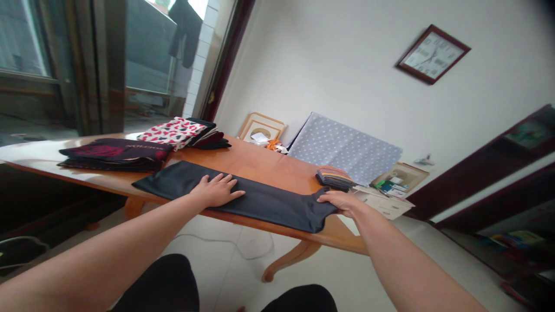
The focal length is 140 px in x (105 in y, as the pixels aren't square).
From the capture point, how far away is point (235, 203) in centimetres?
41.3

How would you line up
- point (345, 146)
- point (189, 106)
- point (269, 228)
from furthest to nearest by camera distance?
point (345, 146)
point (189, 106)
point (269, 228)

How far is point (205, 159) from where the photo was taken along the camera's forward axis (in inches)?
24.06

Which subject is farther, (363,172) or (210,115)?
(363,172)

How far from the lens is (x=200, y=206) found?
304 millimetres

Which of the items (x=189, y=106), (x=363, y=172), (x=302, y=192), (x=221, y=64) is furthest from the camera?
(x=363, y=172)

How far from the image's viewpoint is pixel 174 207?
259 mm

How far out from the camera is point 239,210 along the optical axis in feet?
1.306

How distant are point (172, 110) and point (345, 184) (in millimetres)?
1966

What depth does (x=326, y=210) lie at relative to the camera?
387 mm

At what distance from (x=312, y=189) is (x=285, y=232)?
12.88 inches

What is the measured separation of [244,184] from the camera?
20.12 inches

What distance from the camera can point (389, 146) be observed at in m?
1.623

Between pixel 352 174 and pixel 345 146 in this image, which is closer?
pixel 345 146

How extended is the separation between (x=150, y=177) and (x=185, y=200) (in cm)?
18.2

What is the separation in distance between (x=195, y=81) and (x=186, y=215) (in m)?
1.590

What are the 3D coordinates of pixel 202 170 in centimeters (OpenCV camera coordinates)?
(-26.5, 4.9, 47.9)

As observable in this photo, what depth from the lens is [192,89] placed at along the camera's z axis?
1.321 meters

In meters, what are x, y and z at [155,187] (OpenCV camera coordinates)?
(-0.312, 0.093, 0.350)

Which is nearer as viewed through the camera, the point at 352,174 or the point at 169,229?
the point at 169,229

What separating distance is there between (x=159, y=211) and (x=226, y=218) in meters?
0.176

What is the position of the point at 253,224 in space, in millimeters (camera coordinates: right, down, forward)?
(-71, 237, 384)

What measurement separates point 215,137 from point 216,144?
4.7cm
